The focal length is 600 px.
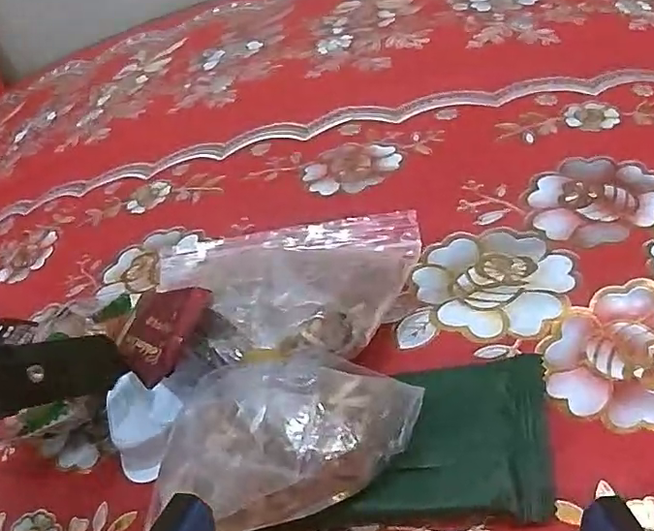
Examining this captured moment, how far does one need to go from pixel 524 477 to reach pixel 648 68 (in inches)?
9.75

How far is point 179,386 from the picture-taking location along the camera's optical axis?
0.18m

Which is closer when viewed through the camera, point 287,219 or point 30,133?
point 287,219

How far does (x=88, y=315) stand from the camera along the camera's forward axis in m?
0.27

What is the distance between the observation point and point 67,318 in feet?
0.85

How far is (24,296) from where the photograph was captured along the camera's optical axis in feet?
1.00

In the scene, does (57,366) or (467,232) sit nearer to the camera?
(57,366)

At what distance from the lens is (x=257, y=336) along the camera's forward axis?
0.17m

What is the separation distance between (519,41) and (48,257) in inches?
12.11

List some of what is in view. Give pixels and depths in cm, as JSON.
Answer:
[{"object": "dark green packet", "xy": [466, 444], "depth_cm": 16.1}]

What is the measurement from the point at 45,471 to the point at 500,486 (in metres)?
0.18

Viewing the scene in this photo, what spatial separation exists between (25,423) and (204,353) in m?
0.12

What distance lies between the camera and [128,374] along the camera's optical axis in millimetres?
201

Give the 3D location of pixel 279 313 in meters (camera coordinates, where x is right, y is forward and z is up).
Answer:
(-0.014, 0.173, -0.014)

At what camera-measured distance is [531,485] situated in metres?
0.15

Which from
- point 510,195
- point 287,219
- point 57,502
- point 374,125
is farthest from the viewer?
point 374,125

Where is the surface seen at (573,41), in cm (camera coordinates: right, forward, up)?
(14.4, 32.2, 14.0)

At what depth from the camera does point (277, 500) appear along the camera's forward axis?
0.455 ft
